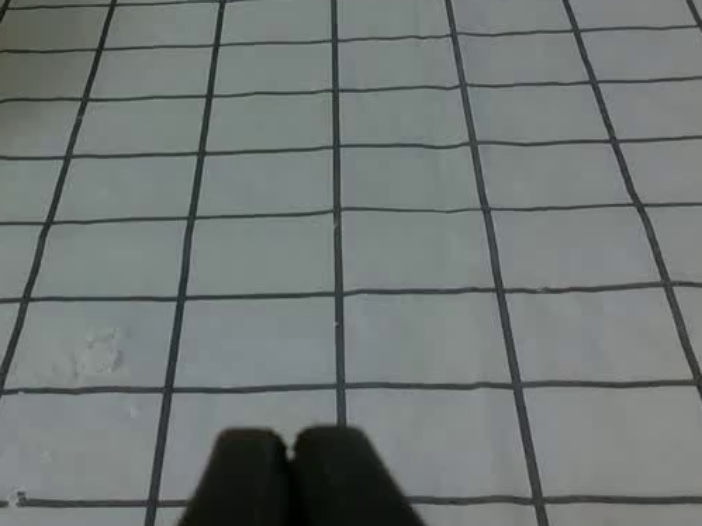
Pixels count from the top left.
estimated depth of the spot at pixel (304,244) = 40 cm.
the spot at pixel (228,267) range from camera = 39 cm.
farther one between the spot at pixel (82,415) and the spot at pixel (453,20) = The spot at pixel (453,20).
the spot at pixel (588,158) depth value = 44 cm.
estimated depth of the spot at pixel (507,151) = 44 cm.
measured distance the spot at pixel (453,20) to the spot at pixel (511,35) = 3 cm.
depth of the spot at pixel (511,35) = 51 cm.
